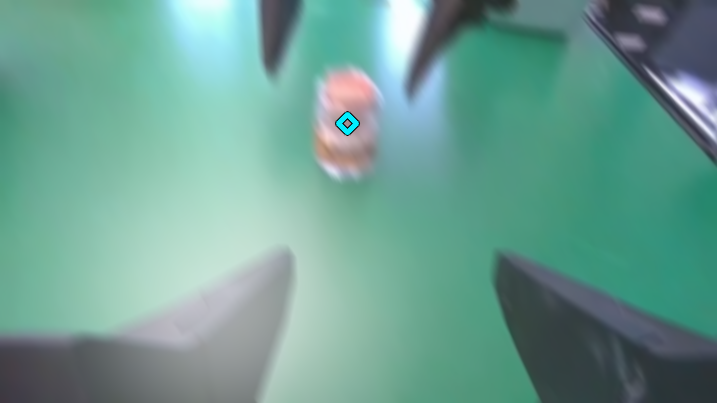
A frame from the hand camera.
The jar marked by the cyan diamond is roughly 4 centimetres across.
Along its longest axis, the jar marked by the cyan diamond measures 7 centimetres.
